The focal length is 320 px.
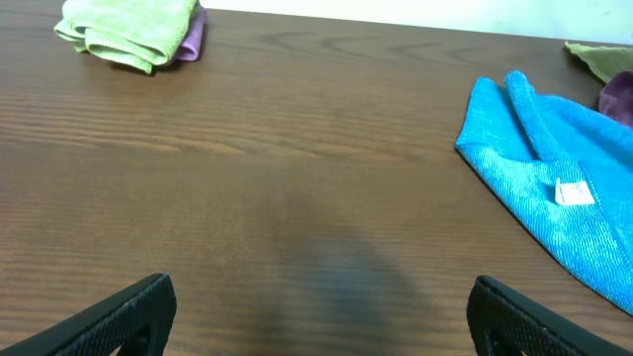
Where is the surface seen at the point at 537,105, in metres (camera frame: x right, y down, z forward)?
(0.274, -0.092, 0.399)

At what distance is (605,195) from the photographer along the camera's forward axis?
1.006ft

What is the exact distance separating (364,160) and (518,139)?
0.621 ft

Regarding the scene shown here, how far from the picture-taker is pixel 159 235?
0.245 m

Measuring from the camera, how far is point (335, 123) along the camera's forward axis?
1.180 ft

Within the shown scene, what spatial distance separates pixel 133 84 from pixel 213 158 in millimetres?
162

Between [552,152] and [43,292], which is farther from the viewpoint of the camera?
[552,152]

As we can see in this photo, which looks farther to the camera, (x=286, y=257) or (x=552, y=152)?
(x=552, y=152)

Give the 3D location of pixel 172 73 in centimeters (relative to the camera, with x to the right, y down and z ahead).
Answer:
(-18.1, -13.0, 39.5)

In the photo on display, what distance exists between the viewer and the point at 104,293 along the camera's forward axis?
8.33 inches

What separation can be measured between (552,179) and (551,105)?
167 mm

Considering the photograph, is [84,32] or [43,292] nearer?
[43,292]

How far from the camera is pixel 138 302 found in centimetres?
7.8

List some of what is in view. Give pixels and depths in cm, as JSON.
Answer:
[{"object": "cloth", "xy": [554, 188], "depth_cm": 29.7}]

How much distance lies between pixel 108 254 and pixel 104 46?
0.836ft

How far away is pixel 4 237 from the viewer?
0.758ft

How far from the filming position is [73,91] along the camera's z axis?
35.3 centimetres

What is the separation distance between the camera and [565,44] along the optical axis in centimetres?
56.1
